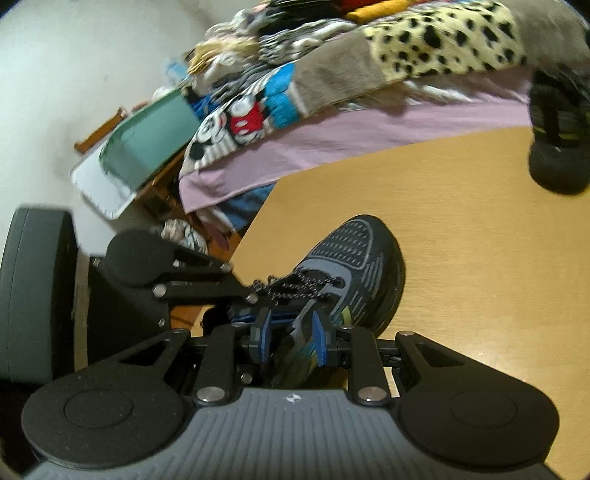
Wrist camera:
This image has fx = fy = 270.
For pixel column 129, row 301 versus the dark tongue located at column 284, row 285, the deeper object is the dark tongue located at column 284, row 285.
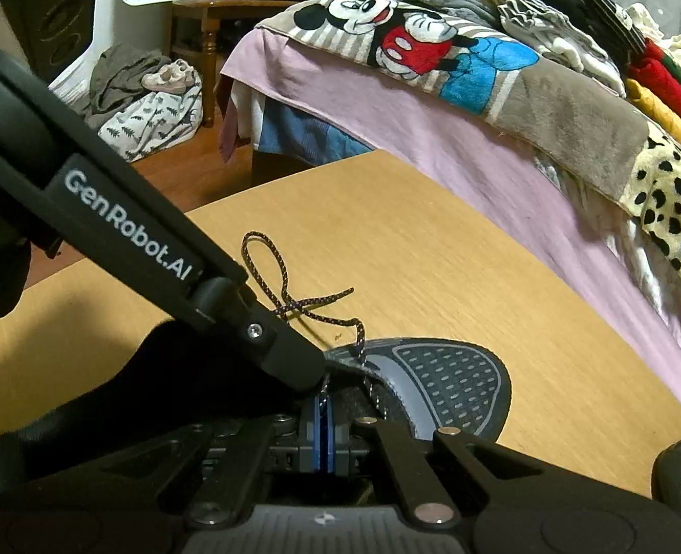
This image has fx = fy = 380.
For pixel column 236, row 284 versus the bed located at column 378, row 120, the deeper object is the bed located at column 378, row 120.
